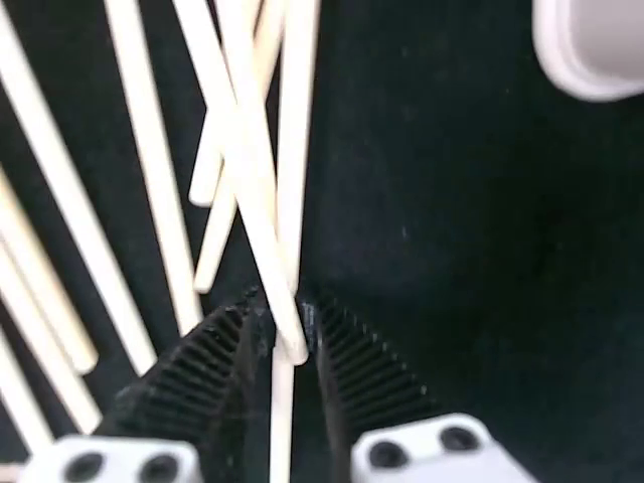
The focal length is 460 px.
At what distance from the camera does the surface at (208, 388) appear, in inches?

3.6 in

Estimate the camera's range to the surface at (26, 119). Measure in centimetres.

10.0 cm

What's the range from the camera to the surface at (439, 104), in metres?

0.108 m

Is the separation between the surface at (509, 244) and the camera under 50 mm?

nope

